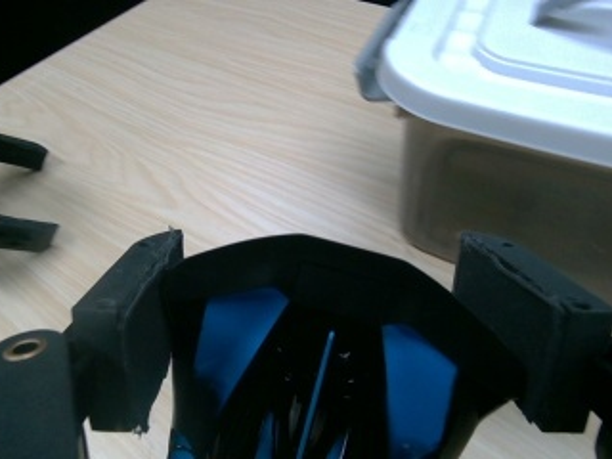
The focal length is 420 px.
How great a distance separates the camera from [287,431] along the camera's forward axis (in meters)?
0.073

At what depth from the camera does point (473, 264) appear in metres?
0.089

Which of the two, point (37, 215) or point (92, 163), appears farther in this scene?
point (92, 163)

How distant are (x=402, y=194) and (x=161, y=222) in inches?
6.87

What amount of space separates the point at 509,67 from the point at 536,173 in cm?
4.9

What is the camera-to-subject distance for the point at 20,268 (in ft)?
0.931

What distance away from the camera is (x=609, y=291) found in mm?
231

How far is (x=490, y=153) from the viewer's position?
7.93 inches

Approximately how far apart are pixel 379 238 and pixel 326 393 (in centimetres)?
22.3

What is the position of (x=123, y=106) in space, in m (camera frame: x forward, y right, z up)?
(0.399, -0.180, 0.122)

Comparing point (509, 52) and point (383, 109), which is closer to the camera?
point (509, 52)

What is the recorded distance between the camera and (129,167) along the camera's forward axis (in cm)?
34.4

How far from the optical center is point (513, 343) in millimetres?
75

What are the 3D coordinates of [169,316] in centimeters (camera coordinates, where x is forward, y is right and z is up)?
(7.7, -2.6, -1.6)

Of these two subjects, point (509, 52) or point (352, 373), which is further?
point (509, 52)

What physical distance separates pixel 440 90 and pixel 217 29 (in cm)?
38.4

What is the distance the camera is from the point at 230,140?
0.359 m
